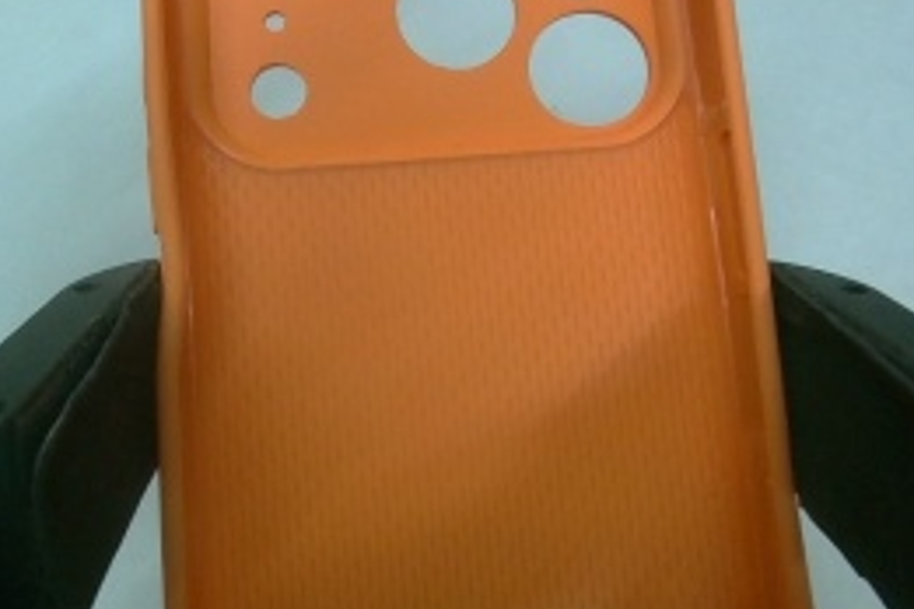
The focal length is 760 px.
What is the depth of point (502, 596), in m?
0.08
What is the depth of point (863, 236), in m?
0.16
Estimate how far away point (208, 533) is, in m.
0.08
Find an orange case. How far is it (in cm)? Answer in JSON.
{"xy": [481, 484], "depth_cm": 8.4}
